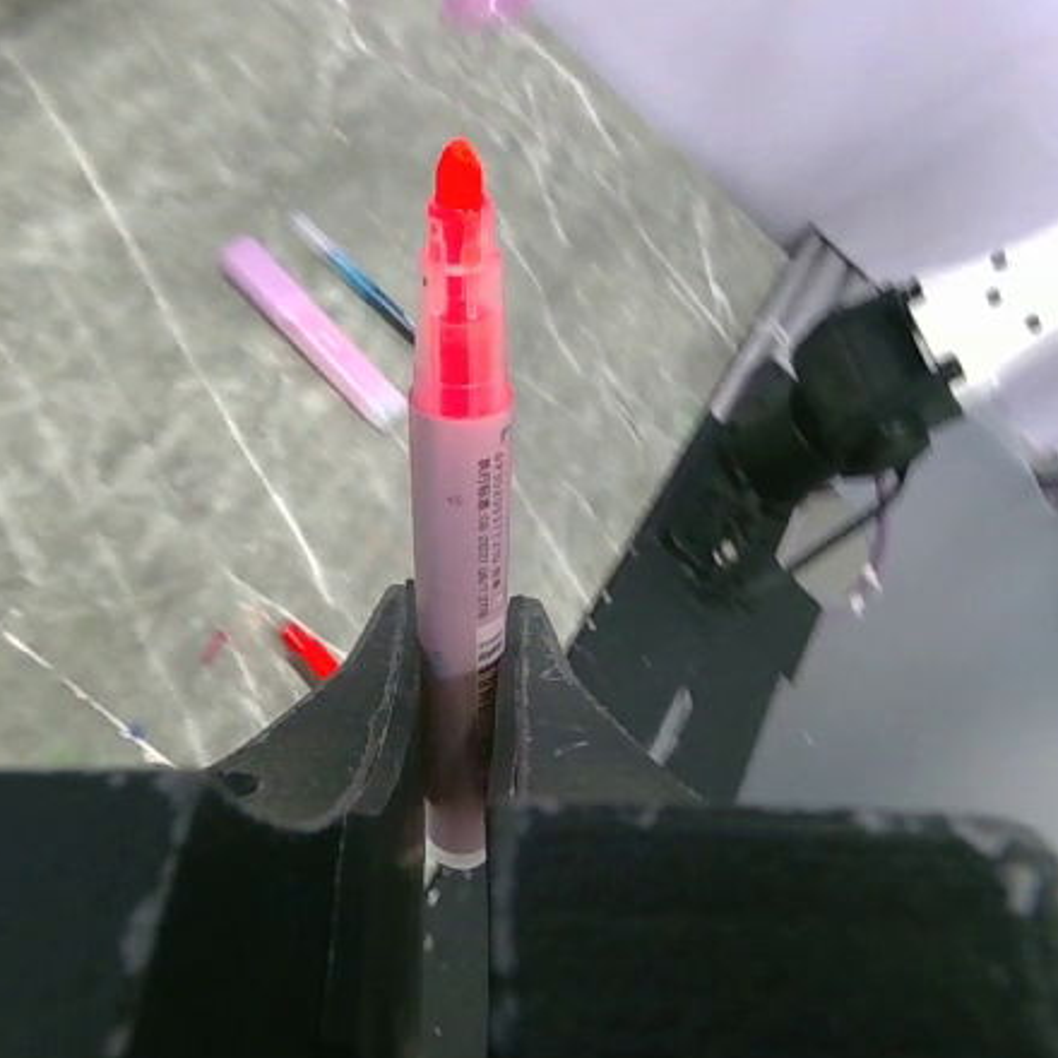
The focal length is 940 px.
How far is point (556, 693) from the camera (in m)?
0.100
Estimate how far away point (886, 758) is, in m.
0.550
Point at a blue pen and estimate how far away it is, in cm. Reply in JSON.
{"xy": [335, 258], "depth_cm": 50.7}
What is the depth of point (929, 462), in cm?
71.3
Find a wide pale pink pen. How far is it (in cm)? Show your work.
Position in the image: (260, 280)
Endpoints: (228, 244), (395, 421)
Size in pixels = √((395 − 228)² + (421 − 244)²) = 243 px
True size ≈ 11.8 cm
Distance from the camera = focal length × true size ÷ size in pixels = 940 × 11.8 ÷ 243 = 45.6 cm
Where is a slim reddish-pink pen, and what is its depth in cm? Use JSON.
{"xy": [462, 390], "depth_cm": 9.4}
